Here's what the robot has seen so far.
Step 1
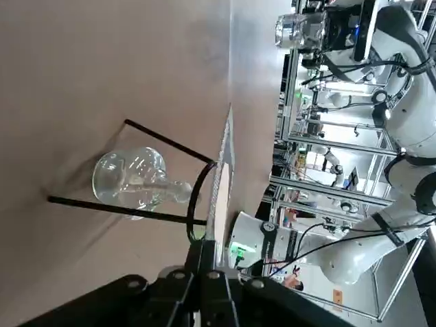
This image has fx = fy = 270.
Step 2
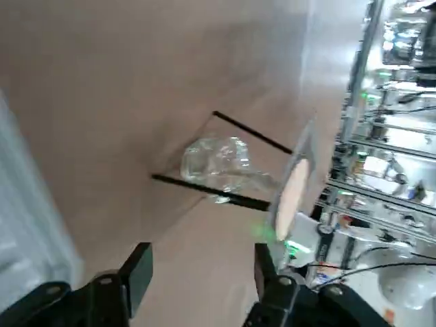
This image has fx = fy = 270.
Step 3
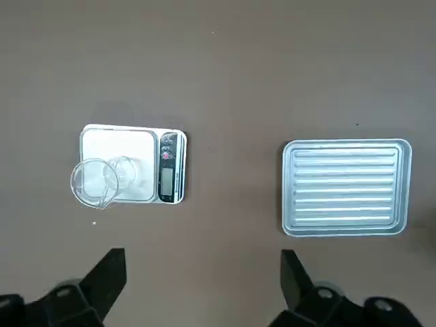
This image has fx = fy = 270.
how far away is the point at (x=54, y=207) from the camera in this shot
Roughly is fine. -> 55 cm
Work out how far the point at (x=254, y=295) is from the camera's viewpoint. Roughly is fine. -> 57 cm
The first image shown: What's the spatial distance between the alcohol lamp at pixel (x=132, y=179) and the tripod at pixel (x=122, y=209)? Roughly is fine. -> 4 cm
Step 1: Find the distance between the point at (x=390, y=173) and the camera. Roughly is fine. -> 70 cm
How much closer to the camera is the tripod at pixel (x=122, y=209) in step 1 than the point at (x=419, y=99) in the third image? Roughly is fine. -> 29 cm
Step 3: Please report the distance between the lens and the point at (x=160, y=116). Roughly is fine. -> 53 cm
